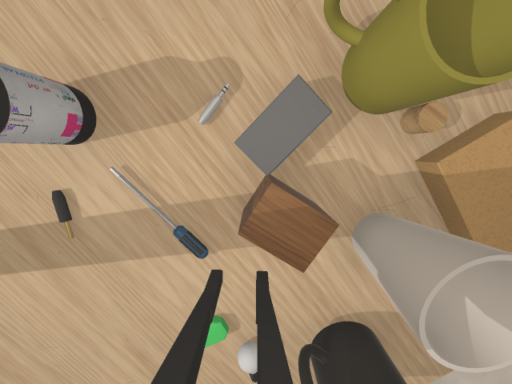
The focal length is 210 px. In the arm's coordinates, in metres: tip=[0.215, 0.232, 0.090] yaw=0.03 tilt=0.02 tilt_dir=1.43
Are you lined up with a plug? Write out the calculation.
Plug: at (217, 331)
Going straight down, the gripper lands at: (244, 240)
Offset right in the picture ≈ -0.026 m
Offset up in the picture ≈ -0.095 m
Picture right, in the arm's axes = (cos(yaw), sin(yaw)) = (cos(0.03), sin(0.03)) = (1.000, 0.030)
Picture up, in the arm's axes = (-sin(yaw), cos(yaw)) = (-0.030, 1.000)
Move = offset right × picture right + offset up × picture up = -0.026 × (1.000, 0.030) + (-0.095) × (-0.030, 1.000) = (-0.023, -0.096) m
Goal = tip + move = (0.215, 0.232) + (-0.023, -0.096) = (0.192, 0.136) m
Length of the move = √((-0.023)² + (-0.096)²) = 0.099 m
Lined up (within 0.02 m)? 0.099 ≥ 0.02, so no
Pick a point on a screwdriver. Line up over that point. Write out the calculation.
Screwdriver: at (178, 230)
Going straight down, the gripper lands at: (244, 240)
Offset right in the picture ≈ -0.062 m
Offset up in the picture ≈ 0.014 m
Picture right, in the arm's axes = (cos(yaw), sin(yaw)) = (cos(0.03), sin(0.03)) = (1.000, 0.030)
Picture up, in the arm's axes = (-sin(yaw), cos(yaw)) = (-0.030, 1.000)
Move = offset right × picture right + offset up × picture up = -0.062 × (1.000, 0.030) + 0.014 × (-0.030, 1.000) = (-0.062, 0.012) m
Goal = tip + move = (0.215, 0.232) + (-0.062, 0.012) = (0.153, 0.244) m
Length of the move = √((-0.062)² + 0.012²) = 0.063 m
Lined up already (within 0.02 m)? 0.063 ≥ 0.02, so no
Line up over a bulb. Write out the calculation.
Bulb: at (249, 359)
Going straight down, the gripper lands at: (244, 240)
Offset right in the picture ≈ 0.008 m
Offset up in the picture ≈ -0.117 m
Picture right, in the arm's axes = (cos(yaw), sin(yaw)) = (cos(0.03), sin(0.03)) = (1.000, 0.030)
Picture up, in the arm's axes = (-sin(yaw), cos(yaw)) = (-0.030, 1.000)
Move = offset right × picture right + offset up × picture up = 0.008 × (1.000, 0.030) + (-0.117) × (-0.030, 1.000) = (0.012, -0.117) m
Goal = tip + move = (0.215, 0.232) + (0.012, -0.117) = (0.227, 0.115) m
Length of the move = √(0.012² + (-0.117)²) = 0.118 m
Lined up already (within 0.02 m)? 0.118 ≥ 0.02, so no
